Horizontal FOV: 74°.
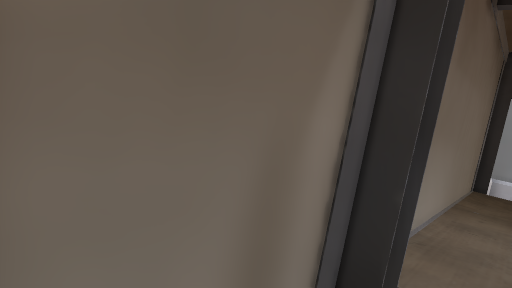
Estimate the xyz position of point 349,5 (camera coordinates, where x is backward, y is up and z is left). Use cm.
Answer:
(-21.3, 8.6, -5.8)

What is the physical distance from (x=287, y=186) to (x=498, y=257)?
1.320 ft

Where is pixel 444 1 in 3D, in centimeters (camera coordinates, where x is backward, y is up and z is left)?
(-23.9, 10.0, -13.2)

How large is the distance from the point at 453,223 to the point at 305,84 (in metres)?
0.526

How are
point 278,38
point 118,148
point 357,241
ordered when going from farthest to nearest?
point 357,241
point 278,38
point 118,148

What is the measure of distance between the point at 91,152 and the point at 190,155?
4.0 cm

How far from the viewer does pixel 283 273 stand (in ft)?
0.718

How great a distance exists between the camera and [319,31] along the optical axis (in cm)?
19.2

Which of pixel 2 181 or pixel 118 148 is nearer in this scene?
pixel 2 181

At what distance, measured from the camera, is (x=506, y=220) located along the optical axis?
686 millimetres

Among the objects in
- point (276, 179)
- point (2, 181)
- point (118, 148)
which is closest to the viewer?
point (2, 181)

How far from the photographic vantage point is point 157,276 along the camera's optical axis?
137 millimetres

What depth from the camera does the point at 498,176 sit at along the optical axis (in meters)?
1.547

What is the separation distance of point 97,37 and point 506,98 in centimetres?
117.6

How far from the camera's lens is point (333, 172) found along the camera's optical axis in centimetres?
24.6

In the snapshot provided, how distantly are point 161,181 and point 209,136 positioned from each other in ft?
0.091

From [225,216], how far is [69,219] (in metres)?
0.073

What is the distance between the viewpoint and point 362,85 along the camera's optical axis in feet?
0.797

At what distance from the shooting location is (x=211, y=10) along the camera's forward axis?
13.0 centimetres

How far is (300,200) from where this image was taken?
0.216 metres

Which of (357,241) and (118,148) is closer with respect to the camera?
(118,148)

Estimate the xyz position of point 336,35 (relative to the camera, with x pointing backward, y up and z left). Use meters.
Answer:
(-0.208, 0.066, -0.049)

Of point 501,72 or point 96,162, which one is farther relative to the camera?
point 501,72
